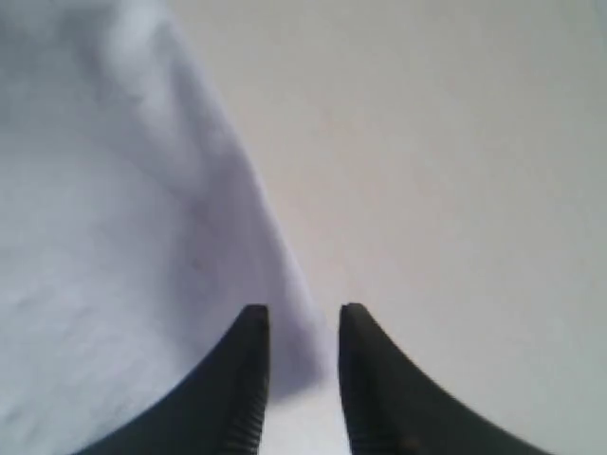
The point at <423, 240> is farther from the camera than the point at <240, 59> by 6 centimetres.
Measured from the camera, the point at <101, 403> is 16 centimetres away.
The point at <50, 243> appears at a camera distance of 15 centimetres.
